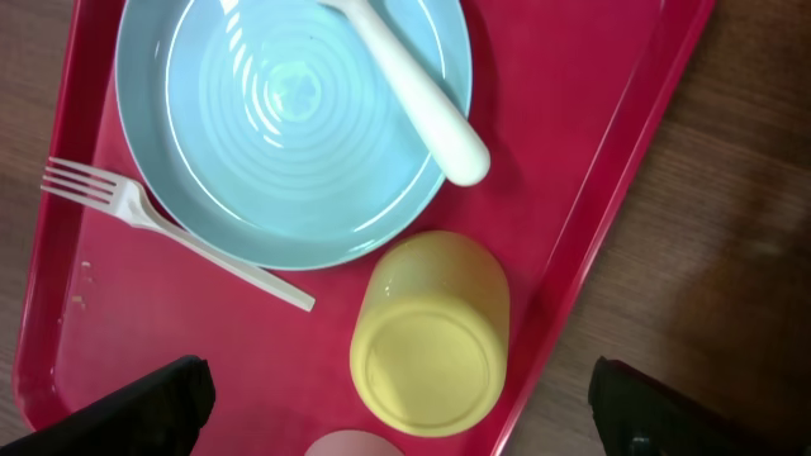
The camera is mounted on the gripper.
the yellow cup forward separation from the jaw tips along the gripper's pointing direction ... 4.4cm
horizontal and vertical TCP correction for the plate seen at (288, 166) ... left 6.3cm, then up 0.8cm
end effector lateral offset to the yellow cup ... right 1.1cm
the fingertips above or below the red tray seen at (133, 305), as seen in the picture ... below
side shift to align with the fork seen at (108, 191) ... left 17.9cm
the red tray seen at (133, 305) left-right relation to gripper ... left
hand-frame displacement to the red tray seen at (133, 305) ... left 17.1cm, then down 8.2cm, then forward 14.2cm
